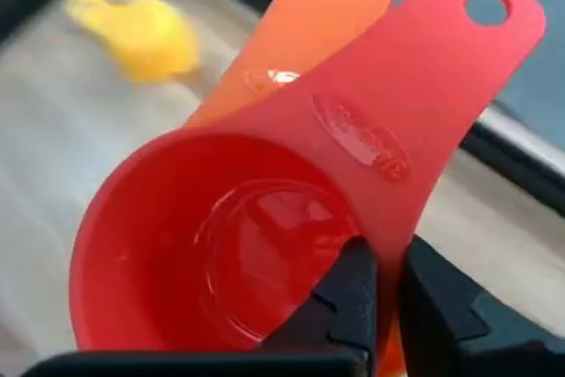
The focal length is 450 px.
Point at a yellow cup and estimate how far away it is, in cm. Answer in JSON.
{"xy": [148, 36], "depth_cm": 37.8}
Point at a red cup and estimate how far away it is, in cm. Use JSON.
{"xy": [226, 213], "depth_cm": 13.4}
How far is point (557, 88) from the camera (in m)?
1.284
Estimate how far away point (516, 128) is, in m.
0.332
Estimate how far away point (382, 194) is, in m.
0.103
